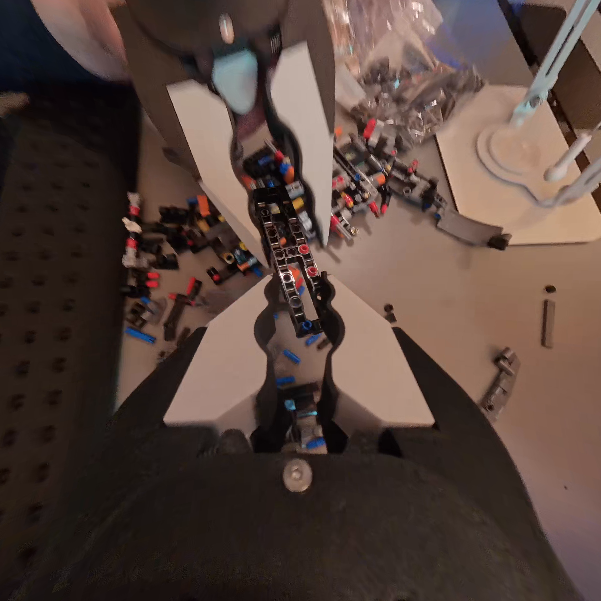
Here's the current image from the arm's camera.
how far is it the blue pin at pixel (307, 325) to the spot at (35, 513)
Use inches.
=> Around 7.9 inches
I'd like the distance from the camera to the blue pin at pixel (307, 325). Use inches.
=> Around 5.5 inches
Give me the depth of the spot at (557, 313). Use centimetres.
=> Around 24.6 centimetres
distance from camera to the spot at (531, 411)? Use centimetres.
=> Around 21.6 centimetres
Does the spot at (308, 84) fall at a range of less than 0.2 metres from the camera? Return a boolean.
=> True
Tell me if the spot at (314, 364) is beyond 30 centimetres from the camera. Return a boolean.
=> False
